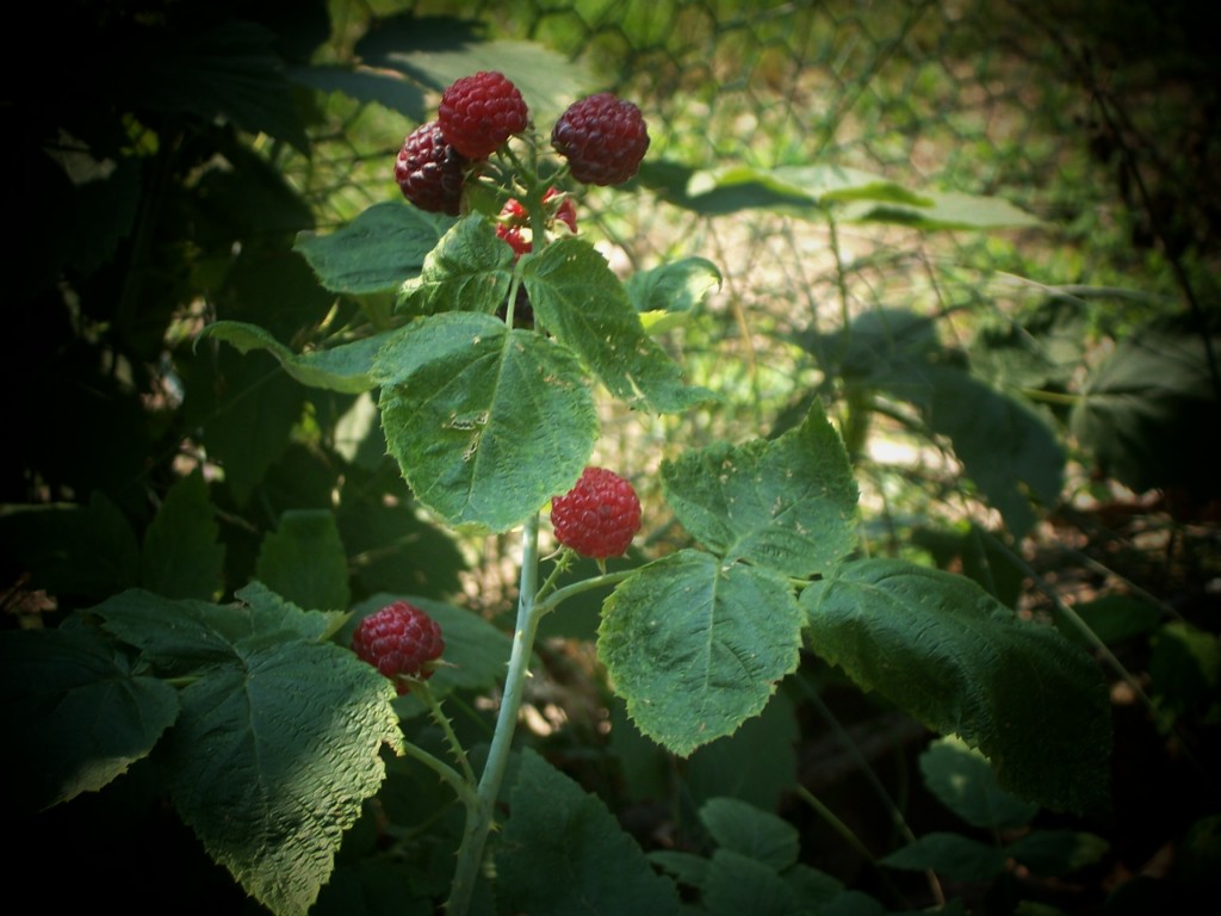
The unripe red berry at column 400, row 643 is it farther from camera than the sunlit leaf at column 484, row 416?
Yes.
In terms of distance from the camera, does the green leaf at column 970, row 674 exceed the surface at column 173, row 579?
No.
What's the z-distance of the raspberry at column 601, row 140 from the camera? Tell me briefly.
Looks like 18.9 centimetres.
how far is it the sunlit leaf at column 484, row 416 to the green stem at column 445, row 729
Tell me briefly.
About 4.9 centimetres apart.
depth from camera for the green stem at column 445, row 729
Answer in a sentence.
The depth is 19.4 centimetres.
